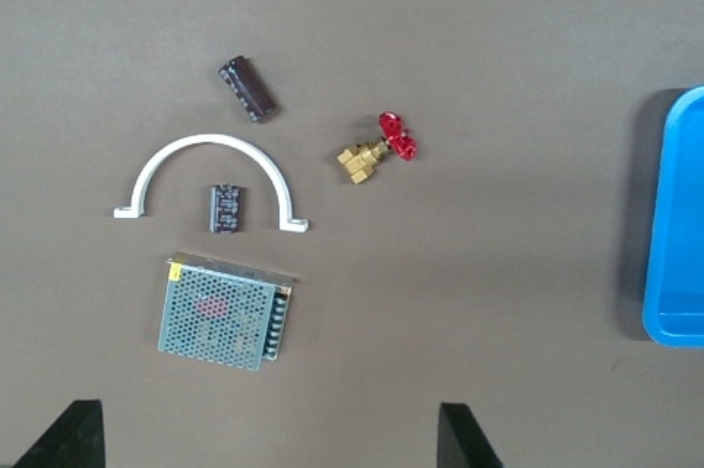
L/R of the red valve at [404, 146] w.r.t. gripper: Right.
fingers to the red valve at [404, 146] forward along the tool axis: 38 centimeters.
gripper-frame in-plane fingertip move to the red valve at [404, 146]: 10 centimeters to the right, 10 centimeters up.
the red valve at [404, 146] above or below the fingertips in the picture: Above.
